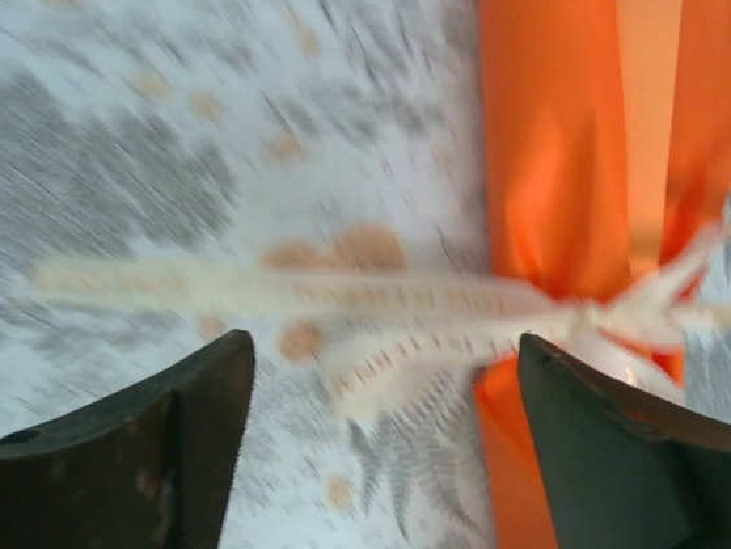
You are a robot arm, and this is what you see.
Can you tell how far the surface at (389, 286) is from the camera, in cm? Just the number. 28.8
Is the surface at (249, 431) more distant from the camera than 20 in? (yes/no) no
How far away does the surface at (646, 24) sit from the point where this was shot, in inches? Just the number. 10.5
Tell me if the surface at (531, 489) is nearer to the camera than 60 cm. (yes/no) yes
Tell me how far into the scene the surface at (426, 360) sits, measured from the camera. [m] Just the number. 0.289
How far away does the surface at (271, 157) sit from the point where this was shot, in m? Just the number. 0.280
